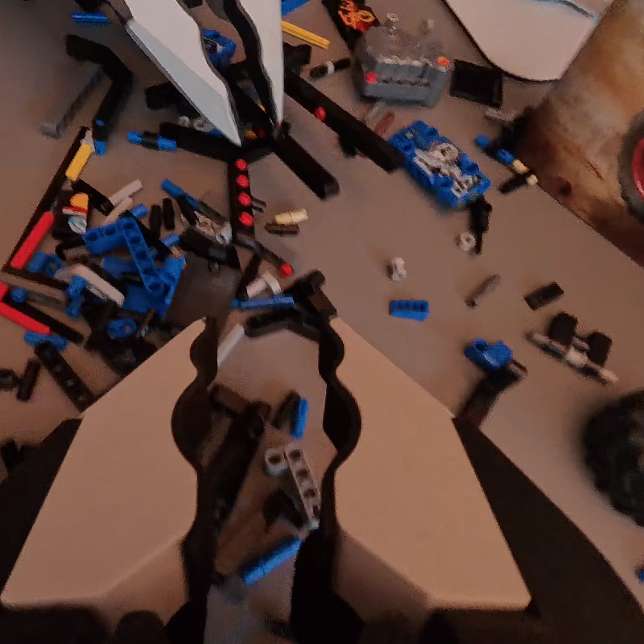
please estimate depth for point (16, 352)
Answer in mm.

179

Range to point (370, 433) (mm)?

90

Can you tell me whether point (508, 117) or point (492, 515) is closer to the camera?

point (492, 515)

Camera-to-point (264, 159) range (mm)?

259

Does point (31, 314) lie beyond 130 mm of the camera? Write 1 for yes and 0 for no.

1

please estimate depth for point (358, 314)
Answer in mm.

224

